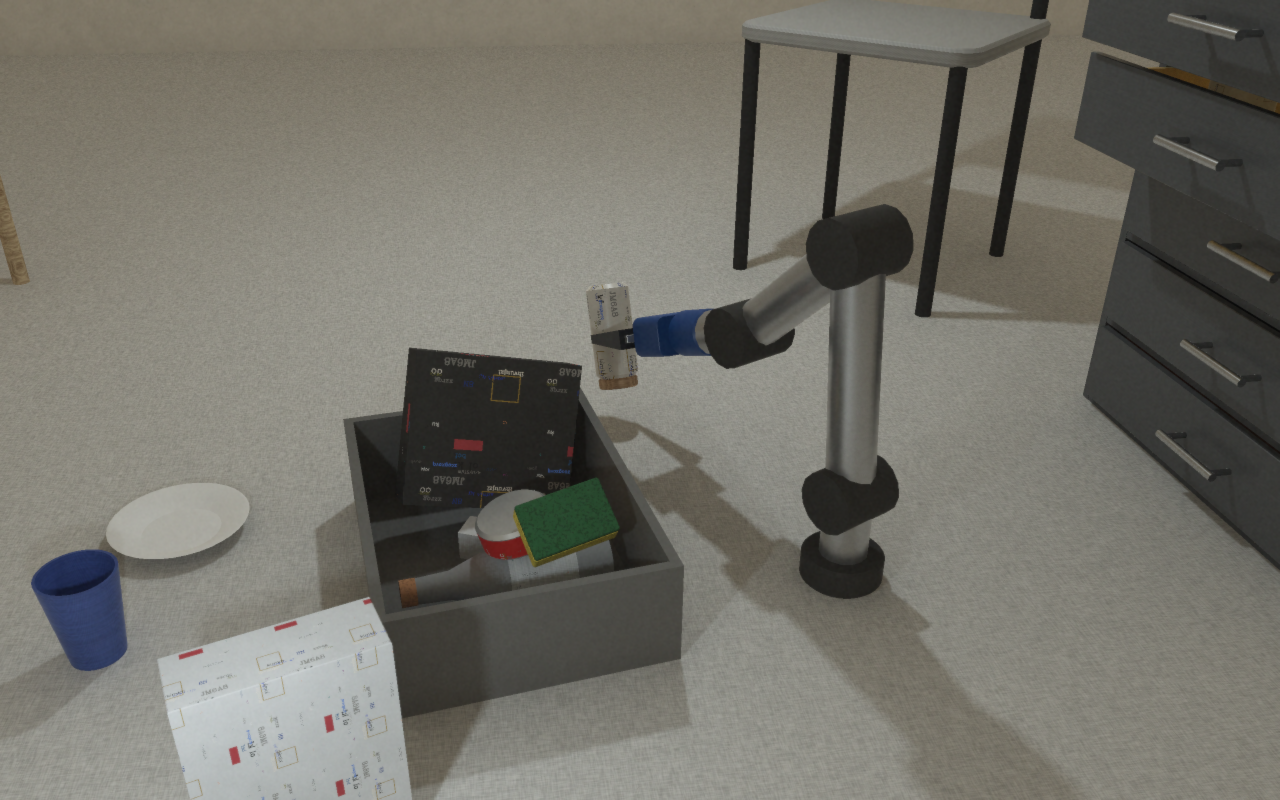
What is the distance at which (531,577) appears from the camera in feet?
3.804

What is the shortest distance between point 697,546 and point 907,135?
2085 mm

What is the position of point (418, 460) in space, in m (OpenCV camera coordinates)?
(-0.256, 0.070, 1.236)

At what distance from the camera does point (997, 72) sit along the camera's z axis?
3826 mm

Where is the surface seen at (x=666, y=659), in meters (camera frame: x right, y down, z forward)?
(0.027, 0.269, 1.108)

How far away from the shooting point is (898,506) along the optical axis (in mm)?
1369

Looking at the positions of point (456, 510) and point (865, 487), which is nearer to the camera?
point (865, 487)

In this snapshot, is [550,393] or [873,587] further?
[550,393]

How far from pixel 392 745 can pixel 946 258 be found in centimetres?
163.5

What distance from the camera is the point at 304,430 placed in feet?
5.003

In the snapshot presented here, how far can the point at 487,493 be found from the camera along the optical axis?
1.268m

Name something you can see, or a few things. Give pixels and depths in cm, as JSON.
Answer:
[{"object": "box", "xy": [484, 427], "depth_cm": 126.0}, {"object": "plate", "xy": [177, 521], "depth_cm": 131.7}]

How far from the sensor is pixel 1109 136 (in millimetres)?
1338

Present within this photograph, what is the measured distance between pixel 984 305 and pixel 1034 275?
206mm

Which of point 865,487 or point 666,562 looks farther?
point 865,487

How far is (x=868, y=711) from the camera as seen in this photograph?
3.446 ft

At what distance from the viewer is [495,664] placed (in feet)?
3.415

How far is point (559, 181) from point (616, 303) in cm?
120.2
